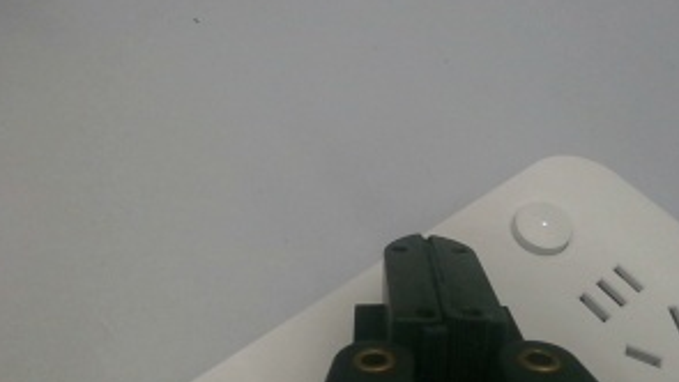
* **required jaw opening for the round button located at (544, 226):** 1.4 cm.
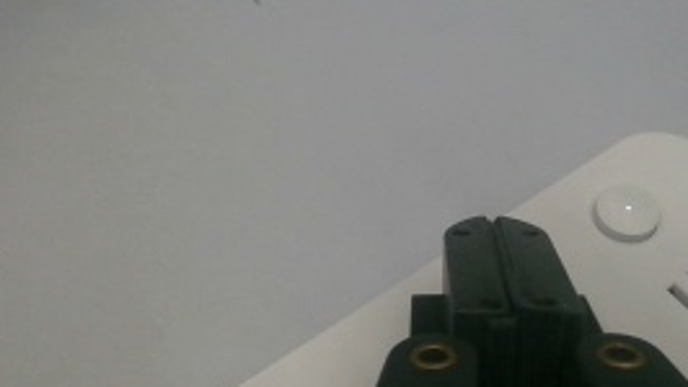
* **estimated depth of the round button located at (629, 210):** 12.5 cm.
